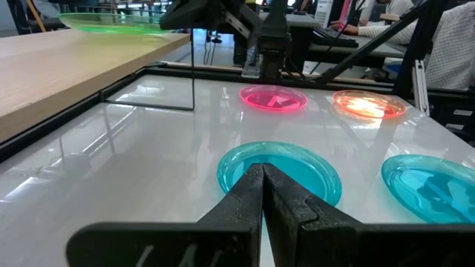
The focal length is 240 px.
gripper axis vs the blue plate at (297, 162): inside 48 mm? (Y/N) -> N
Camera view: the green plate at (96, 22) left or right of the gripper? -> Left
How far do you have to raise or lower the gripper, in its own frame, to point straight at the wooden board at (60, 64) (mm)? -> Up: 43 mm
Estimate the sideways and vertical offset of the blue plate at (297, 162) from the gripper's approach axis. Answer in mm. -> Right: 72 mm; down: 95 mm
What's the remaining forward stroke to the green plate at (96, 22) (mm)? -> About 297 mm
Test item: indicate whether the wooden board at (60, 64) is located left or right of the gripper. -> Left
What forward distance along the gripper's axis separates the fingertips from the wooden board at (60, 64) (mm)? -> About 132 mm
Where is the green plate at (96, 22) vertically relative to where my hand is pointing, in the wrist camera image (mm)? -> Up: 94 mm
